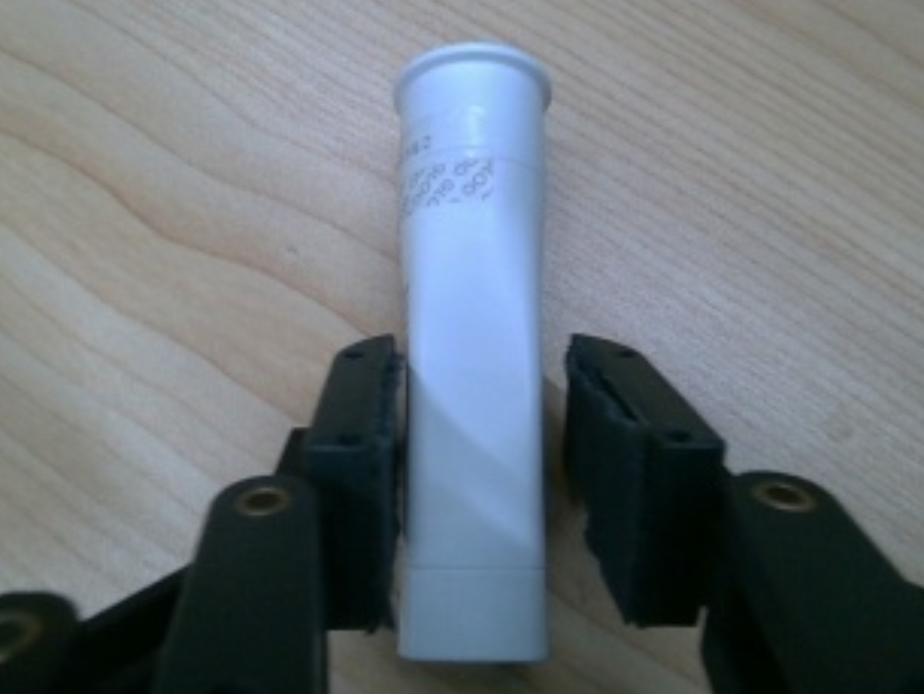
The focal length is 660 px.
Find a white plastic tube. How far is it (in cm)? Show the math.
Location: (474, 92)
Edges: (474, 43), (474, 659)
Size in the image = 659 - 43 = 616 px
Real size ≈ 8.8 cm
Depth = focal length * real size / size in the image = 660 * 8.8 / 616 = 9.4 cm
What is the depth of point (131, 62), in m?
0.129
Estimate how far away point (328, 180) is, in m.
0.123
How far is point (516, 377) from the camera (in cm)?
9.4
